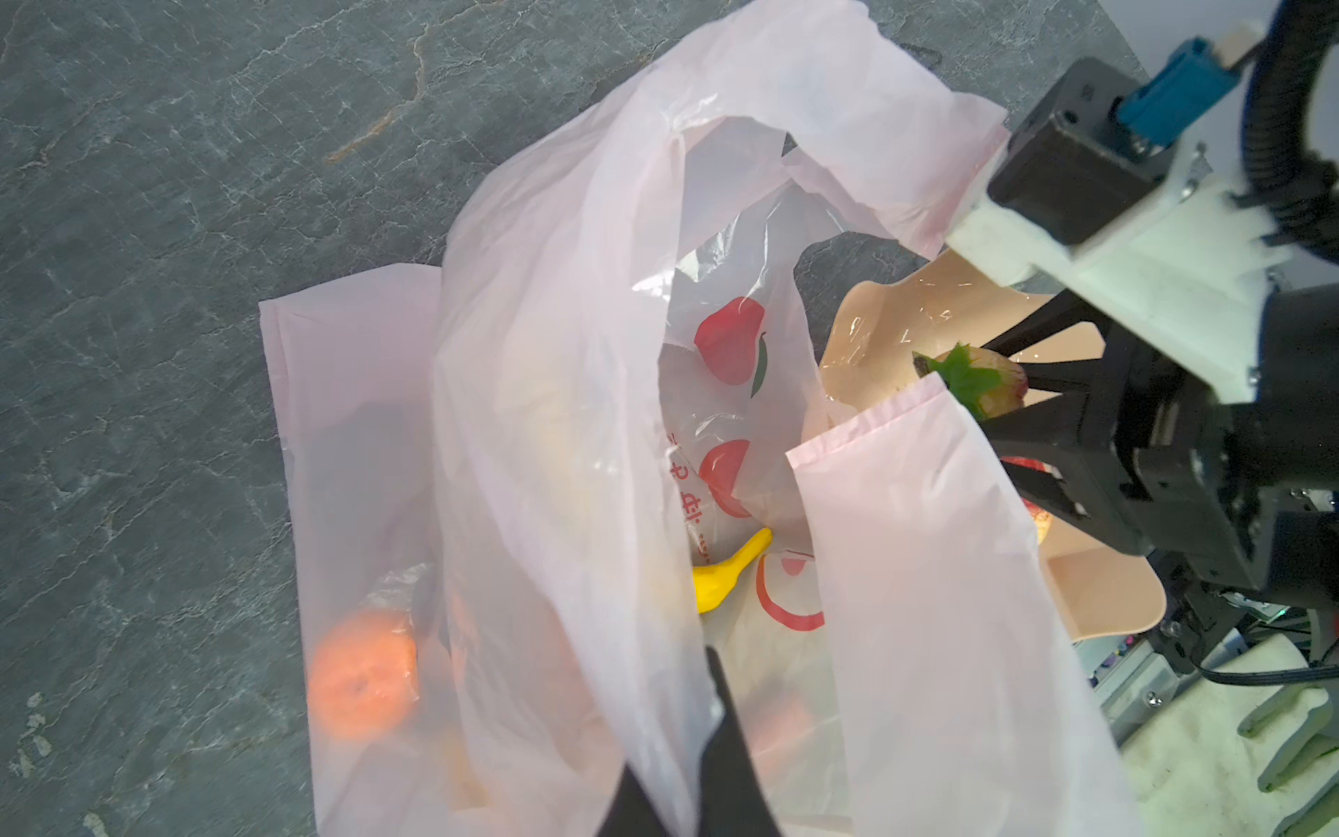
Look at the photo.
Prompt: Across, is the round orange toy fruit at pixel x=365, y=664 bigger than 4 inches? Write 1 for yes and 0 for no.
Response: 0

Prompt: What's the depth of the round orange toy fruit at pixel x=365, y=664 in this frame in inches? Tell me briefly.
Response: Around 10.4 inches.

